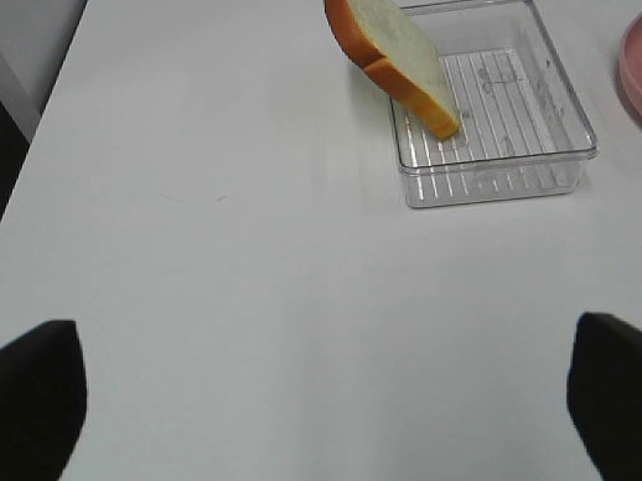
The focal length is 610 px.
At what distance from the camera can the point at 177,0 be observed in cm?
64.2

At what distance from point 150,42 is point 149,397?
37.1 centimetres

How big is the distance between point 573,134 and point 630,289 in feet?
0.378

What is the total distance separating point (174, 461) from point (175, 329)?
8.4 centimetres

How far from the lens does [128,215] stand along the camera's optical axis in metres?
0.472

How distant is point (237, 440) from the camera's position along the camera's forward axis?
0.362 m

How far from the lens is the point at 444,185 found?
43.4 centimetres

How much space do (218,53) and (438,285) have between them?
0.324m

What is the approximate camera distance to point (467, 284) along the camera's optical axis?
0.405m

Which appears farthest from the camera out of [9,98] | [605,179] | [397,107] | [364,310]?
[9,98]

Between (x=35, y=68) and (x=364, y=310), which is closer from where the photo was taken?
(x=364, y=310)

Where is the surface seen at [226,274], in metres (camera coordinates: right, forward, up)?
(-0.066, 0.430, -0.024)

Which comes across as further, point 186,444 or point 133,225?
point 133,225

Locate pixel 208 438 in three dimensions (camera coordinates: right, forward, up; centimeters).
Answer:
(-6.5, 36.4, -11.4)

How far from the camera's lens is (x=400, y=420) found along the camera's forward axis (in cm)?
35.8

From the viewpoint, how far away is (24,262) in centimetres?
45.6

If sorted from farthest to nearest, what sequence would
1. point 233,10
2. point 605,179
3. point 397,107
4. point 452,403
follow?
point 233,10, point 397,107, point 605,179, point 452,403

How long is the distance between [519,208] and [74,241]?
0.328 meters

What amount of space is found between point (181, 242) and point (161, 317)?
6.2 cm

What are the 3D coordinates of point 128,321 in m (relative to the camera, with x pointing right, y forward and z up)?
(-0.129, 0.416, -0.054)

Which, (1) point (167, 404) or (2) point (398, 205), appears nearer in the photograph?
(1) point (167, 404)

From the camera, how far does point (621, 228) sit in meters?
0.419

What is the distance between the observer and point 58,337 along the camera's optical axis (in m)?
0.111
